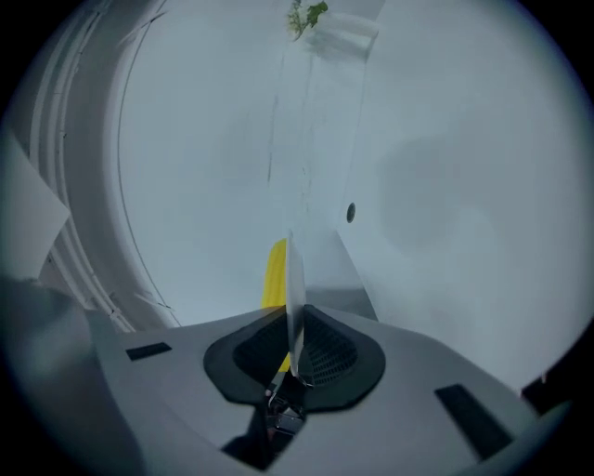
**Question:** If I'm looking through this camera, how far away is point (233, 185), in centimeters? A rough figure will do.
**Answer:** Approximately 55 centimeters.

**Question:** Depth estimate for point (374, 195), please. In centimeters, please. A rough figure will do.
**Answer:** Approximately 31 centimeters.

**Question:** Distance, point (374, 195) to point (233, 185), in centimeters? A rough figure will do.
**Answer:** Approximately 54 centimeters.

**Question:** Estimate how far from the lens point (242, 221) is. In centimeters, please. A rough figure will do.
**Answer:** Approximately 62 centimeters.

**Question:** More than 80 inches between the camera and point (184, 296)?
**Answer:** Nope.

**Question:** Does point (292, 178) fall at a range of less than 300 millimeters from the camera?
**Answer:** Nope.

